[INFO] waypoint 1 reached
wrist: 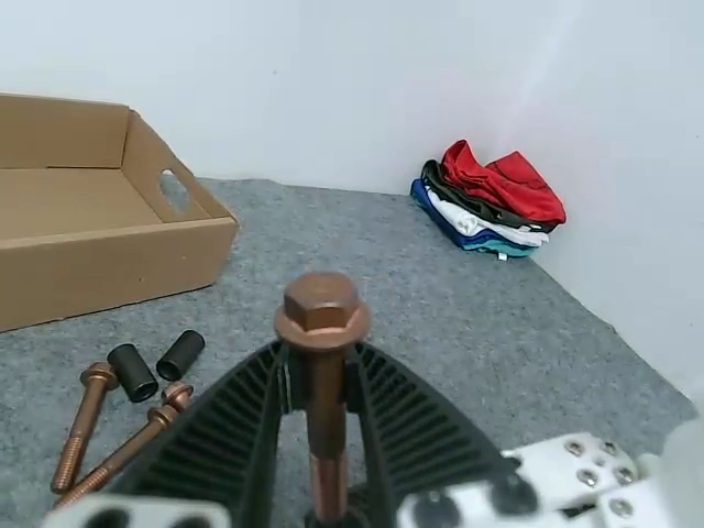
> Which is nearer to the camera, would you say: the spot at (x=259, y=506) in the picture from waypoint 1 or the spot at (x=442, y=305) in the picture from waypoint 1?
the spot at (x=259, y=506) in the picture from waypoint 1
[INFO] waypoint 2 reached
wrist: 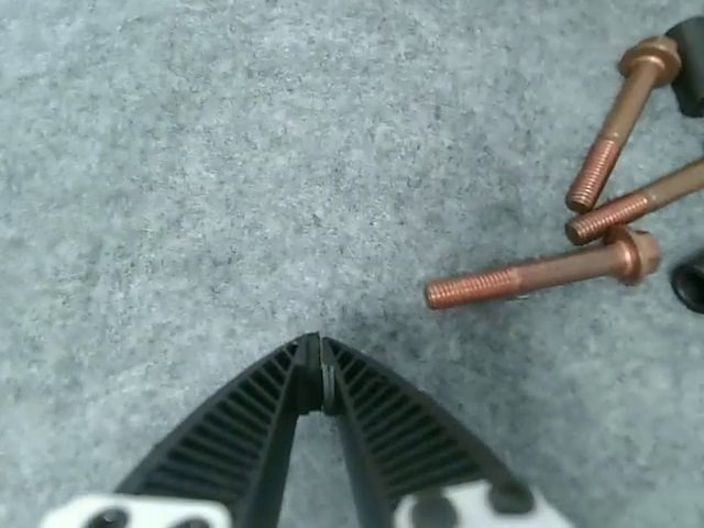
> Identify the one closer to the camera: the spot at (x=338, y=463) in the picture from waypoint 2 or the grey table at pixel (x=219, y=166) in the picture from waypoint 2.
the spot at (x=338, y=463) in the picture from waypoint 2
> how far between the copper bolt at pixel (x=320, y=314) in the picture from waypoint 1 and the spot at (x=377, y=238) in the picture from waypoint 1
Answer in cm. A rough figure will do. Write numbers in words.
fifty centimetres
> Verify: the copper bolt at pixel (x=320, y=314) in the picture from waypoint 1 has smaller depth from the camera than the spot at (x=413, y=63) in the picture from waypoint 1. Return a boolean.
true
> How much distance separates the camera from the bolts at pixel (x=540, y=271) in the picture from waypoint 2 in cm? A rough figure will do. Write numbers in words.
sixteen centimetres
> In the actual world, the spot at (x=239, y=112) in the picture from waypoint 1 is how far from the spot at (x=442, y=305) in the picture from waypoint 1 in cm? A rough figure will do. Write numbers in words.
thirty-one centimetres
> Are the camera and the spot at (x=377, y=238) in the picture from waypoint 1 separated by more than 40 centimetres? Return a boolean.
true
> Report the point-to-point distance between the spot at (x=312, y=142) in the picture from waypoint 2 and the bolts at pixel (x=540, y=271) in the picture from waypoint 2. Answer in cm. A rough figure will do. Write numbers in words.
nine centimetres
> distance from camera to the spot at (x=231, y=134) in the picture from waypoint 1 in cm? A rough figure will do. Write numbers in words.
fifty-five centimetres
